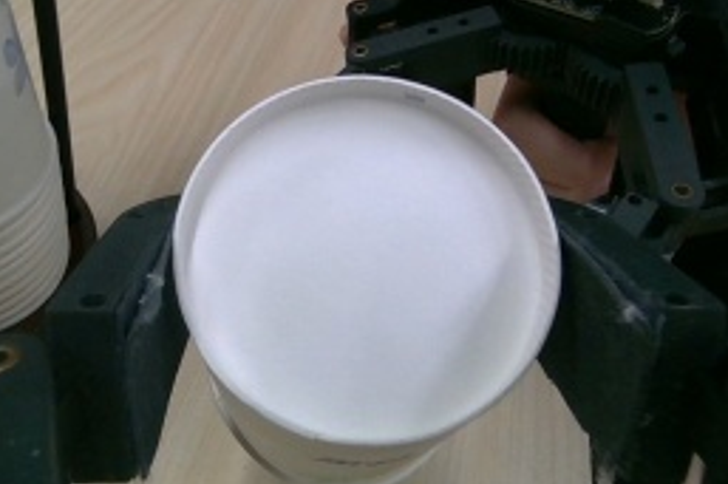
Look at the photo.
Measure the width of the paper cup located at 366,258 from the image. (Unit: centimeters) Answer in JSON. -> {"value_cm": 5.3}
